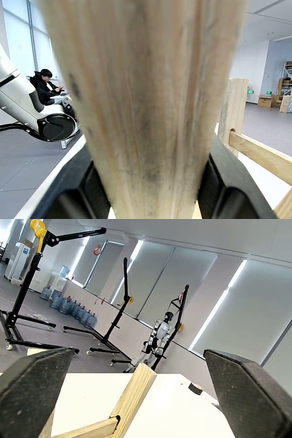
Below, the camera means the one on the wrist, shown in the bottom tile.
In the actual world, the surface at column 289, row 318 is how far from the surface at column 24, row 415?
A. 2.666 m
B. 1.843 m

A

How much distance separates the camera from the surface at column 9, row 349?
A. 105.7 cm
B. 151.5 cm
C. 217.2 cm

B

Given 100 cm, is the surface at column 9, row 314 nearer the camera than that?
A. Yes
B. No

B

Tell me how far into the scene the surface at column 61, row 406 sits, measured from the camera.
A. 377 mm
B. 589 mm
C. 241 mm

A

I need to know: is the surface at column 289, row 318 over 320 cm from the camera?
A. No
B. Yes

A

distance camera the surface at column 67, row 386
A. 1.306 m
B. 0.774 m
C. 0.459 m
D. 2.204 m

C

